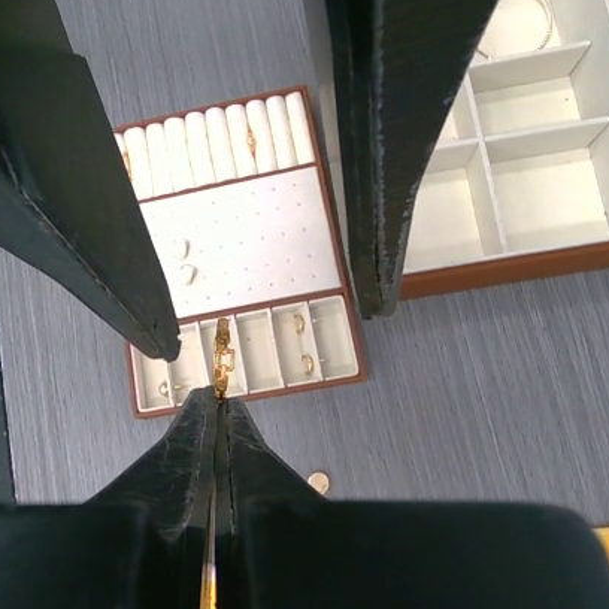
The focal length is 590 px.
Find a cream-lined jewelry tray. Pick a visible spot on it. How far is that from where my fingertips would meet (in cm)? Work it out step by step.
Where the fingertips would meet: at (215, 407), depth ≈ 14.9 cm
Cream-lined jewelry tray: at (229, 181), depth ≈ 40.8 cm
Ahead = object depth − fingertip depth = 40.8 − 14.9 = 25.9 cm
Right of the fingertips ≈ 0.5 cm
Down from the fingertips ≈ -12.6 cm
Straight-line distance = √(ahead² + right² + down²) = √(25.9² + 0.5² + (-12.6)²) = 28.8 cm
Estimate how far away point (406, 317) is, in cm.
39.9
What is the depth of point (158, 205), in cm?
41.1
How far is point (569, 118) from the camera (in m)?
0.399
